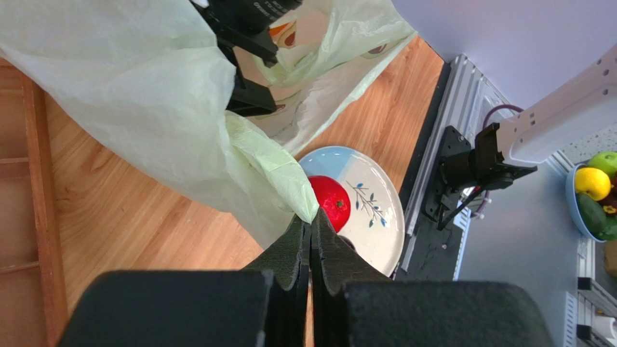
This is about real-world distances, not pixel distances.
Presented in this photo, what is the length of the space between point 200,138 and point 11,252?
26.4cm

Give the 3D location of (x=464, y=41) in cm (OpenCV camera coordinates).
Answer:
(33.3, -29.5, 68.0)

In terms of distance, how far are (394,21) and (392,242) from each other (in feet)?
1.107

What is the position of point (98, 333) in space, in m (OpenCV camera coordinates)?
(-0.021, 0.015, 0.030)

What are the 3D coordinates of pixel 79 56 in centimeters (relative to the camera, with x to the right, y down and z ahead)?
(-10.2, -5.2, 13.5)

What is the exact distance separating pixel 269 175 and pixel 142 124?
0.059 m

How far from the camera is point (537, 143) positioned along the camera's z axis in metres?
0.383

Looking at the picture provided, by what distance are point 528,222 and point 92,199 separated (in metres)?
0.778

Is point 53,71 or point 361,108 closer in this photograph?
point 53,71

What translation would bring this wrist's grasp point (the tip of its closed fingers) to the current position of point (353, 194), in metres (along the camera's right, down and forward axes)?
(0.060, 0.007, 0.304)

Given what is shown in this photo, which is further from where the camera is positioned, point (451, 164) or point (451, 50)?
point (451, 50)

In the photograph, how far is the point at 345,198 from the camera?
36.4cm

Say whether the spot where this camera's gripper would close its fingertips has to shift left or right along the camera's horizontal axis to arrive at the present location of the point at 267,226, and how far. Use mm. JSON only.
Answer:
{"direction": "left", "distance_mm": 19}

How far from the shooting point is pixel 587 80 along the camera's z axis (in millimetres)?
314

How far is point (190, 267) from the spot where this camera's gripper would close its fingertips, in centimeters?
24.0

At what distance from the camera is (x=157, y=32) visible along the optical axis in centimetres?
13.8

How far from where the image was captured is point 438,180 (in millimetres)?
549

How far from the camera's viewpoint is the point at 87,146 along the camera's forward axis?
31.3 centimetres

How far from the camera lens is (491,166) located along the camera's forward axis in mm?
447

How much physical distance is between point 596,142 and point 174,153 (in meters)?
1.008

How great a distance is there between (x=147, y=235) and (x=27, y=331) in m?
0.115

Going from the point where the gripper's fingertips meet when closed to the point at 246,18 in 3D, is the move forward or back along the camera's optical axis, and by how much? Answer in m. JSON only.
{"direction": "forward", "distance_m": 0.054}

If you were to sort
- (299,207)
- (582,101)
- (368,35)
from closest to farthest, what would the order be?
(299,207)
(368,35)
(582,101)

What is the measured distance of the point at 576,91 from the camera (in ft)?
1.062

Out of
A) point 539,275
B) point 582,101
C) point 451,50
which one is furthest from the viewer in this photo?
point 451,50

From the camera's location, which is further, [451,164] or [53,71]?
[451,164]

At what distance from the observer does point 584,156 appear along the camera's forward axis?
2.679 feet
